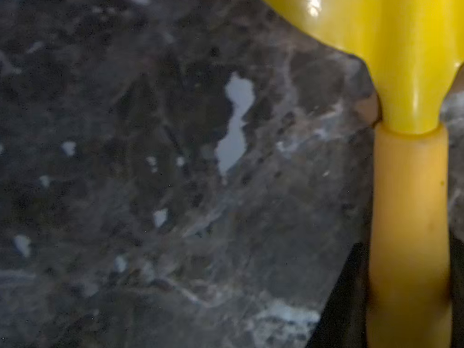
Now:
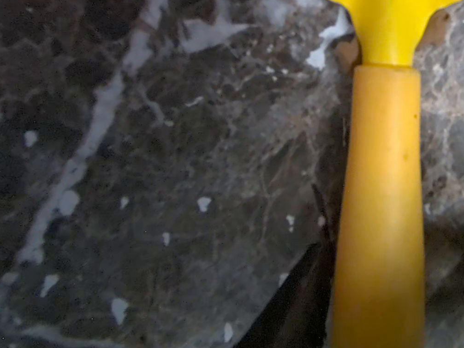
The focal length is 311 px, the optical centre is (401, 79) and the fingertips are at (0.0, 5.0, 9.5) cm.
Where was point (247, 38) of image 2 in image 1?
out of view
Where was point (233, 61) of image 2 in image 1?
[59, 2]
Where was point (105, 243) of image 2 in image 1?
out of view
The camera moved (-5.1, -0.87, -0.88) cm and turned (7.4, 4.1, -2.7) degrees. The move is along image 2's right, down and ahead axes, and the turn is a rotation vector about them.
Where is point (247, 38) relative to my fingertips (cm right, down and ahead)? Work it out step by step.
Match in image 1: out of view, so can't triangulate
Estimated depth ~ 8.8 cm
Right of the camera = (x - centre x) * depth / focal length = (247 - 401) * 8.8 / 311 = -4.4 cm
Down from the camera = (y - centre y) * depth / focal length = (38 - 79) * 8.8 / 311 = -1.2 cm
Offset = (right, down, depth) - fingertips = (-4.4, -1.2, 8.8) - (0.0, 5.0, 9.5) = (-4.4, -6.2, -0.7) cm
If I closed now, would that point be between the fingertips? no
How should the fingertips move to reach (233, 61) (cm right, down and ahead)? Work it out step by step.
Match in image 1: (59, 2)
Lens distortion: small
With the camera's turn undone = (59, 2) rotated by (-7.4, -4.1, 2.7) degrees = (20, 21)
Shift in x = 20 - 233 = -213 px
Pixels from centre = 20 - 401 = -381 px
Depth = (focal length * move right - pixels from centre * move ahead) / shift = (311 * (-5.1) - (-381) * (-0.88)) / (-213) = (-1586.1 - 335.28) / (-213) = -1921.38 / (-213) = 9.0 cm
Right of the camera = (x - centre x) * depth / focal length = (233 - 401) * 9.0 / 311 = -4.9 cm
Down from the camera = (y - centre y) * depth / focal length = (61 - 79) * 9.0 / 311 = -0.5 cm
Offset = (right, down, depth) - fingertips = (-4.9, -0.5, 9.0) - (0.0, 5.0, 9.5) = (-4.9, -5.5, -0.5) cm
If I closed now, would that point be between the fingertips? no
